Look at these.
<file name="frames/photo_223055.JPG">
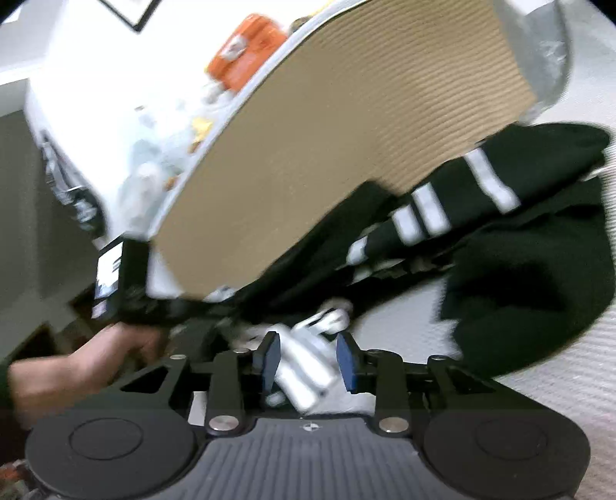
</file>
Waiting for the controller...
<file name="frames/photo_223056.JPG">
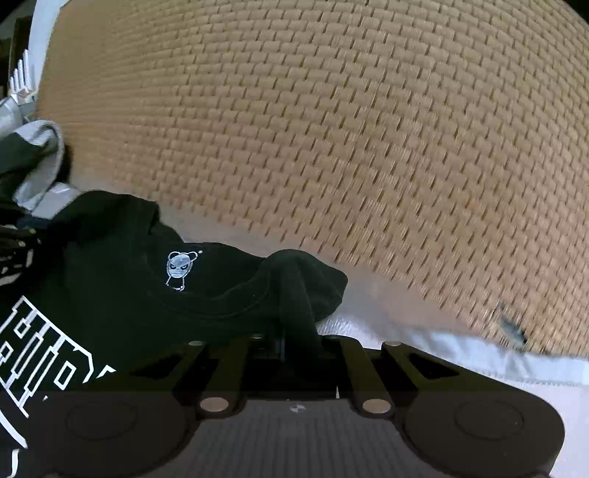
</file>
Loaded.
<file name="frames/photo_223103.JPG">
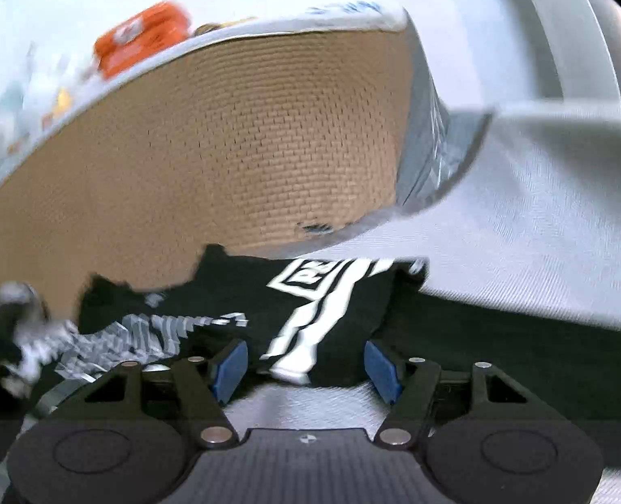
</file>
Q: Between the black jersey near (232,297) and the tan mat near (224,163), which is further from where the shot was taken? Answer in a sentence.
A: Of the pair the tan mat near (224,163) and the black jersey near (232,297), the one farther out is the tan mat.
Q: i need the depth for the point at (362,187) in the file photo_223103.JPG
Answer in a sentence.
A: Measured from the camera, the point at (362,187) in the file photo_223103.JPG is 44.4 cm away.
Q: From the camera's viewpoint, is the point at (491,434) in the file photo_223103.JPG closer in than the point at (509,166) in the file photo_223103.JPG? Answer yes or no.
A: Yes
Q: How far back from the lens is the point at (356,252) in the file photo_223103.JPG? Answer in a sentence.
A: Judging by eye, the point at (356,252) in the file photo_223103.JPG is 37.5 cm from the camera.
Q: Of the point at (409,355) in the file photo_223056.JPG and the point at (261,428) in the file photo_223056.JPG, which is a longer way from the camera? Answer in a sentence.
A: Of the point at (409,355) in the file photo_223056.JPG and the point at (261,428) in the file photo_223056.JPG, the more distant from the viewpoint is the point at (409,355) in the file photo_223056.JPG.
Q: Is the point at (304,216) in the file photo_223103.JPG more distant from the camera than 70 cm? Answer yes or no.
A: No
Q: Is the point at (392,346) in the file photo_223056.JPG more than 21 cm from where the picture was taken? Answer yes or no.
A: No
